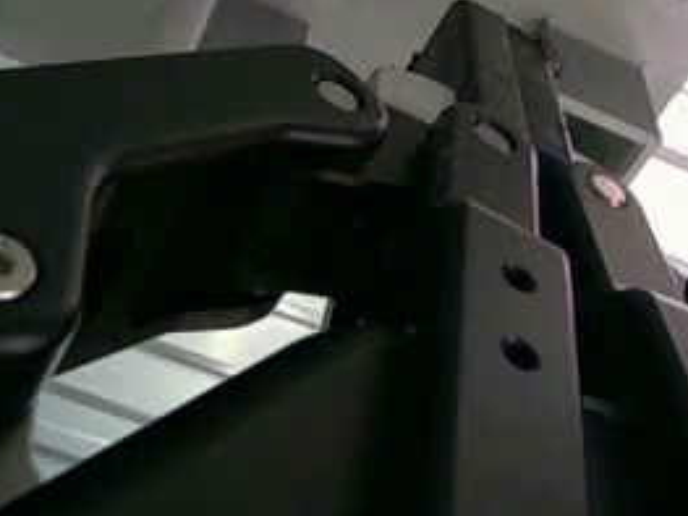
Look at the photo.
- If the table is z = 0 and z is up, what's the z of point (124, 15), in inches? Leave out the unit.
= 5.5
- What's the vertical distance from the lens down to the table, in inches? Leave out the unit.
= 10.7
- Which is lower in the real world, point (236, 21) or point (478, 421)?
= point (236, 21)
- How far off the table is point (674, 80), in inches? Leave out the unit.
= 0.0
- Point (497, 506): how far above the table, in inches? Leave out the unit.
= 9.0
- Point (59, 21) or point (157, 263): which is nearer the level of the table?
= point (59, 21)
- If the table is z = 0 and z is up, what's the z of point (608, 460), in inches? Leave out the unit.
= 8.4
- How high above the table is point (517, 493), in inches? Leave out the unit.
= 8.9
